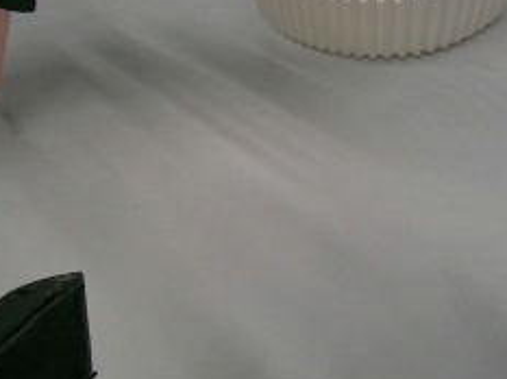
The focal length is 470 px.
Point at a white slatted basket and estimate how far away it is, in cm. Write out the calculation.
Pixel: (347, 22)
Opposite edges: (270, 23), (490, 23)
Apparent size = 490 - 270 = 220 px
Actual size ≈ 11.5 cm
Distance = focal length · actual size / apparent size = 470 · 11.5 / 220 = 24.6 cm
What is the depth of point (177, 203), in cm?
20.8
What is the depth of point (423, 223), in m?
0.180
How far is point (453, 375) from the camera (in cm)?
14.5
